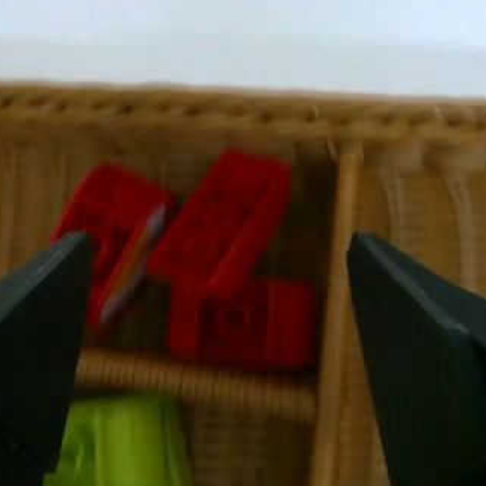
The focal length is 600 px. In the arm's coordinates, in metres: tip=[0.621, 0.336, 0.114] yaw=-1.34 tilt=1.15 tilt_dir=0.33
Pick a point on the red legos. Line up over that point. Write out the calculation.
Red legos: at (219, 231)
Where the gripper would land: (272, 277)
Gap right in the image ≈ -0.018 m
Gap up in the image ≈ 0.018 m
Image right, in the arm's axes = (cos(yaw), sin(yaw)) = (cos(-1.34), sin(-1.34)) = (0.229, -0.973)
Image up, in the arm's axes = (-sin(yaw), cos(yaw)) = (0.973, 0.229)
Move = gap right × image right + gap up × image up = -0.018 × (0.229, -0.973) + 0.018 × (0.973, 0.229) = (0.013, 0.022) m
Target = tip + move = (0.621, 0.336) + (0.013, 0.022) = (0.634, 0.358) m
Length of the move = √(0.013² + 0.022²) = 0.026 m
Lined up before moving (within 0.02 m)? 0.026 ≥ 0.02, so no
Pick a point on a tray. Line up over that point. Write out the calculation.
Tray: at (189, 103)
Where the gripper would land: (272, 277)
Gap right in the image ≈ -0.025 m
Gap up in the image ≈ 0.063 m
Image right, in the arm's axes = (cos(yaw), sin(yaw)) = (cos(-1.34), sin(-1.34)) = (0.229, -0.973)
Image up, in the arm's axes = (-sin(yaw), cos(yaw)) = (0.973, 0.229)
Move = gap right × image right + gap up × image up = -0.025 × (0.229, -0.973) + 0.063 × (0.973, 0.229) = (0.056, 0.039) m
Target = tip + move = (0.621, 0.336) + (0.056, 0.039) = (0.677, 0.375) m
Length of the move = √(0.056² + 0.039²) = 0.068 m
Lined up before moving (within 0.02 m)? 0.068 ≥ 0.02, so no
